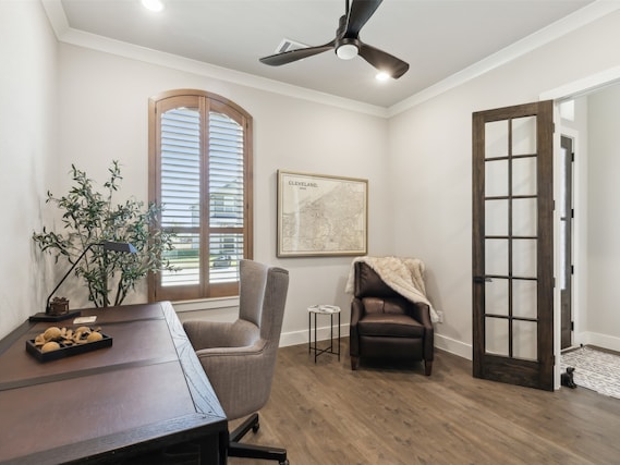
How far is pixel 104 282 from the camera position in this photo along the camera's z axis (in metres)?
2.46

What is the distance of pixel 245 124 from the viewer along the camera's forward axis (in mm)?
3462

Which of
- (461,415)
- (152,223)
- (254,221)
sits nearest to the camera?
(461,415)

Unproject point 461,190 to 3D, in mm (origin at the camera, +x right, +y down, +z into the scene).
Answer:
(1658, -465, 3475)

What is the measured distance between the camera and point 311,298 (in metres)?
3.85

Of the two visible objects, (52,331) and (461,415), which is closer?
(52,331)

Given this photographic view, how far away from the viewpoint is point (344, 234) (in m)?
4.06

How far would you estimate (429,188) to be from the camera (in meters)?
3.85

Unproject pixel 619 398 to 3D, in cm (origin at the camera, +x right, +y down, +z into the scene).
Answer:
(244, 131, 252)

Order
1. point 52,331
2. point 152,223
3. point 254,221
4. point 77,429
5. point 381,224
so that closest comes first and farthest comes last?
point 77,429, point 52,331, point 152,223, point 254,221, point 381,224

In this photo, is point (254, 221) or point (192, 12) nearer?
point (192, 12)

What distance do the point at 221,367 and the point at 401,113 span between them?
3882mm

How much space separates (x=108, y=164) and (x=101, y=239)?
770 mm

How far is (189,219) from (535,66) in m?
3.51

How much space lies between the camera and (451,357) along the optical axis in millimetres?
3430

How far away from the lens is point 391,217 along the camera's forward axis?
4.42 metres

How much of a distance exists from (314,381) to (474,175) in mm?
2403

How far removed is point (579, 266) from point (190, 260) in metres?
4.42

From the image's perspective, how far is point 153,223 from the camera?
9.71 feet

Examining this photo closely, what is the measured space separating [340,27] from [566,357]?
3933mm

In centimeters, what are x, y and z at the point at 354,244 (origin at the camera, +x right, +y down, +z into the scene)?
(58, 16, 412)

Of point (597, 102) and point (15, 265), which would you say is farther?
point (597, 102)

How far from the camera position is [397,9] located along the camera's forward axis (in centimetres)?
244
